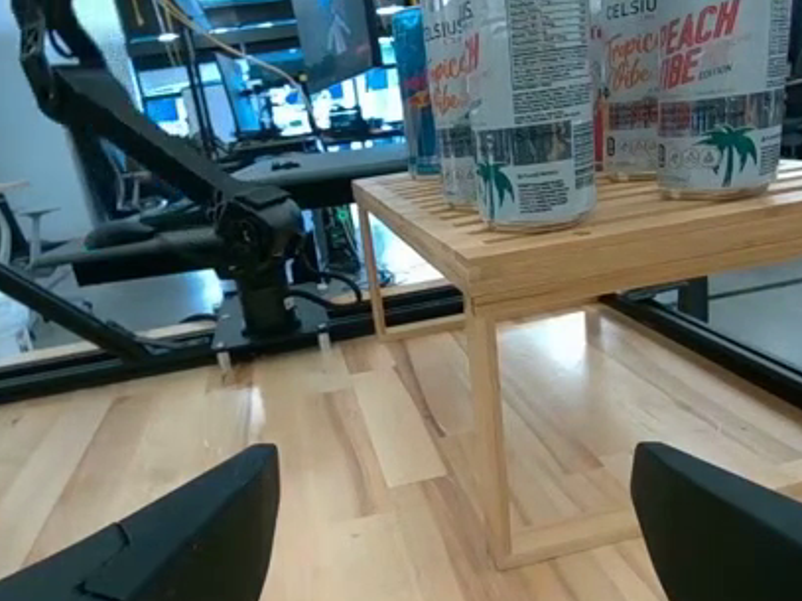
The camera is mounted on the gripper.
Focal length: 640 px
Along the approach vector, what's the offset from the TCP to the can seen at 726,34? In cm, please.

roughly 22.1 centimetres

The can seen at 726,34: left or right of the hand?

right

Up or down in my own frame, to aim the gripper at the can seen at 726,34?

up

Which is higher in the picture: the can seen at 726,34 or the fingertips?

the can seen at 726,34

